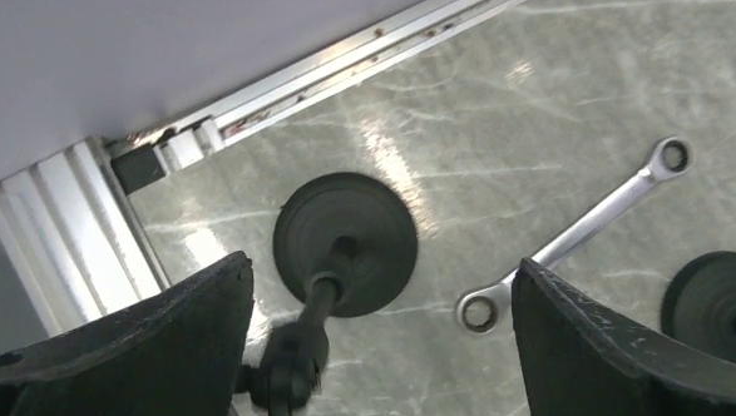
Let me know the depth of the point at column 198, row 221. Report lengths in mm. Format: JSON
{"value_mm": 427}
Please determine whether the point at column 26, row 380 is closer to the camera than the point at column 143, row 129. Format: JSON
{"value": true}
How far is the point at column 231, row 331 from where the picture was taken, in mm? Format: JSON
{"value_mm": 132}
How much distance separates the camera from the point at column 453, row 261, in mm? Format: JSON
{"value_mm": 423}
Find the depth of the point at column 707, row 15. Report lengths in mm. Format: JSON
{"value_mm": 421}
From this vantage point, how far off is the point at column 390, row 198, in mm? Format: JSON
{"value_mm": 409}
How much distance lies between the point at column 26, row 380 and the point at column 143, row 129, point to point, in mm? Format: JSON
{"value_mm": 428}
